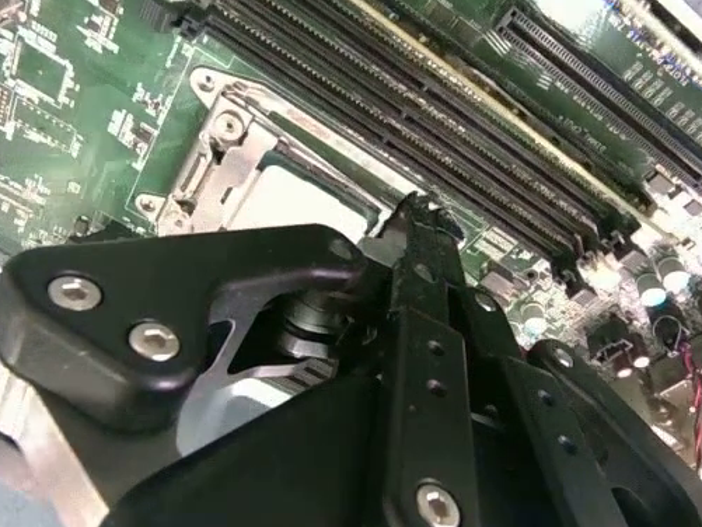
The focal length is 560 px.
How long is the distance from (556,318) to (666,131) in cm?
8.4

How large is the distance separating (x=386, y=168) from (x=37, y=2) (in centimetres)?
11.2

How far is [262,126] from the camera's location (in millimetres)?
171

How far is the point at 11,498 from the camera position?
0.184 metres

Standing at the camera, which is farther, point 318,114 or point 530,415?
point 318,114

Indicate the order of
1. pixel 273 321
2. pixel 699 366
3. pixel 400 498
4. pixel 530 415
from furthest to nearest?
pixel 699 366
pixel 273 321
pixel 530 415
pixel 400 498

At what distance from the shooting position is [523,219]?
180mm

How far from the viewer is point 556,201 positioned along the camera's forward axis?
0.175 m

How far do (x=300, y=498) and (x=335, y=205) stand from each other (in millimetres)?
126

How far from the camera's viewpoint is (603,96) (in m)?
0.142

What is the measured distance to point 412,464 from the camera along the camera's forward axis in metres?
0.066

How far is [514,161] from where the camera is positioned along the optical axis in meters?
0.165

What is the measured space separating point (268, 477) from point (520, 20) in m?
0.121

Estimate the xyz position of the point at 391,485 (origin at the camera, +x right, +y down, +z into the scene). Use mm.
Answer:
(5, 25, 63)

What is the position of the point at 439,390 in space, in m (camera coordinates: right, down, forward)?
(0.013, 0.019, 0.083)

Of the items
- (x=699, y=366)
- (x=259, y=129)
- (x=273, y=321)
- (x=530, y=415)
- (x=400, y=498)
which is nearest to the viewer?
(x=400, y=498)

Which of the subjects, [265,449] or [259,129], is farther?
[259,129]

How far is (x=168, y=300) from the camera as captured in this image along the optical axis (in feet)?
0.258

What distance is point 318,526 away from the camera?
0.062 meters

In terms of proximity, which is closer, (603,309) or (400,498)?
(400,498)

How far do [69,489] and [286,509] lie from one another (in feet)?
0.087

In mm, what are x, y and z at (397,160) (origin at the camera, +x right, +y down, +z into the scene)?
(15, -32, 173)

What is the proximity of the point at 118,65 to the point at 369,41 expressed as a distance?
0.257 feet
